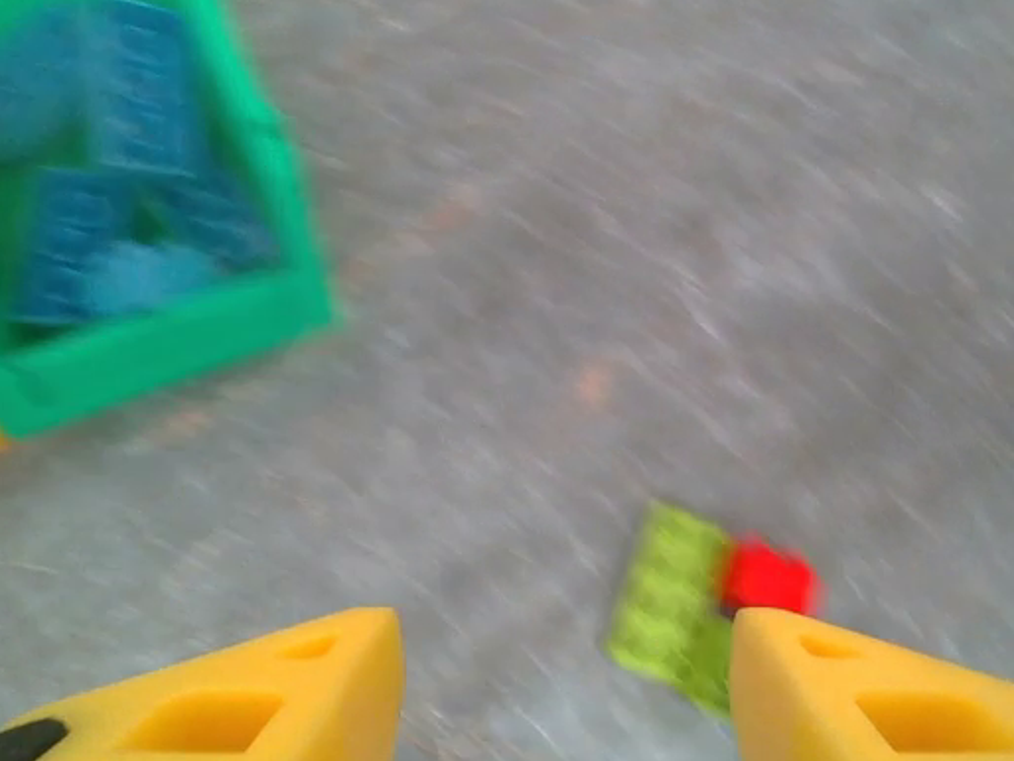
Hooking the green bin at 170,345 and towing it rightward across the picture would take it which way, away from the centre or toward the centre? toward the centre
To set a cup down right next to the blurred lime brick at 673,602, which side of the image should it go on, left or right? right
